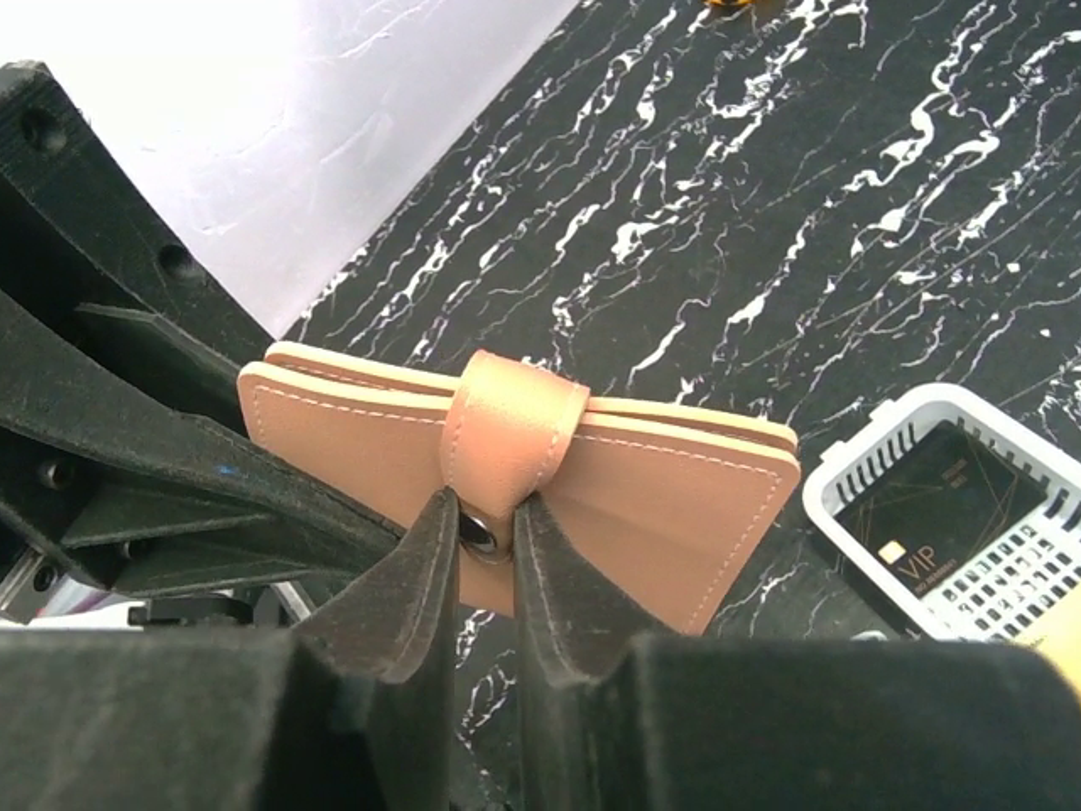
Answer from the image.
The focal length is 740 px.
I'd like to know the width of the black card. Answer in a sentence.

The black card is roughly 3.3 inches across.

Let me know the depth of the black card. Answer in a sentence.

Measured from the camera, the black card is 15.2 inches away.

What is the Euclidean distance between the white basket located at (985, 604) and the black card located at (950, 497)? Answer in a sentence.

From the white basket located at (985, 604) to the black card located at (950, 497) it is 2.2 inches.

